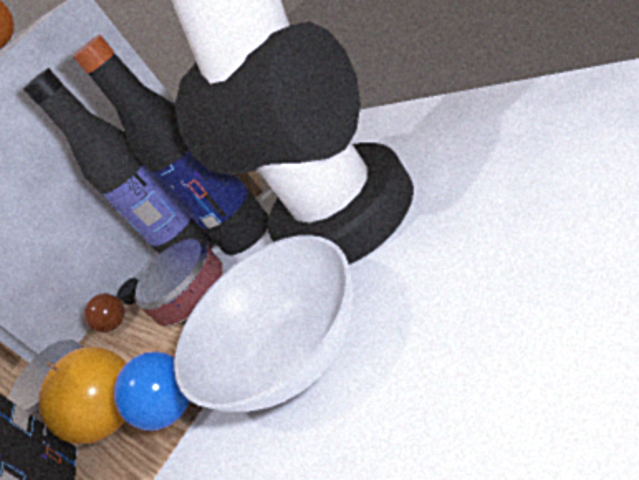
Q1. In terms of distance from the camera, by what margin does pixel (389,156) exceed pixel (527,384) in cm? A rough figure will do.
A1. 16 cm

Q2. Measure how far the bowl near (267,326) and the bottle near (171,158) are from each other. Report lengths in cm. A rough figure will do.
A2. 17 cm

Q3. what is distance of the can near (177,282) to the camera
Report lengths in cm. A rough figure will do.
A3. 53 cm

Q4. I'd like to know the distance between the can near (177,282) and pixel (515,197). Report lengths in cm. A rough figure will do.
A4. 29 cm

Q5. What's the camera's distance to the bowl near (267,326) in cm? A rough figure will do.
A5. 46 cm

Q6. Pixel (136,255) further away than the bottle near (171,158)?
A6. yes

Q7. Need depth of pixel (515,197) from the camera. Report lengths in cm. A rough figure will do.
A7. 43 cm

